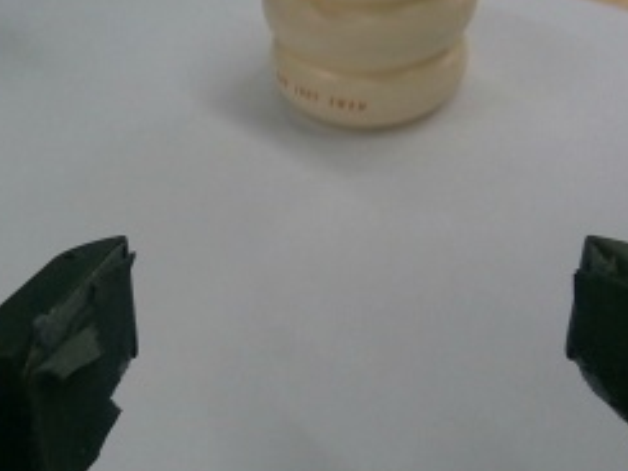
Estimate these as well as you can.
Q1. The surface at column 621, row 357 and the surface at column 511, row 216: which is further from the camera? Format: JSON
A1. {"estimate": "surface at column 511, row 216"}

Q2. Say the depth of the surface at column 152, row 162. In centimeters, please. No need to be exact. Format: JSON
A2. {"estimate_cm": 28}

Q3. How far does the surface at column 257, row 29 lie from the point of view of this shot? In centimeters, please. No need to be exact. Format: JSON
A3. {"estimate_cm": 36}

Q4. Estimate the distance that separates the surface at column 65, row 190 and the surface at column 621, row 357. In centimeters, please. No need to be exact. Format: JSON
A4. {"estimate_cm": 25}

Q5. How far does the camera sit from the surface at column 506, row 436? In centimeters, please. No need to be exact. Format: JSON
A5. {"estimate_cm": 18}

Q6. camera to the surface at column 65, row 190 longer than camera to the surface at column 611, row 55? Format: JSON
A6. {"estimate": false}

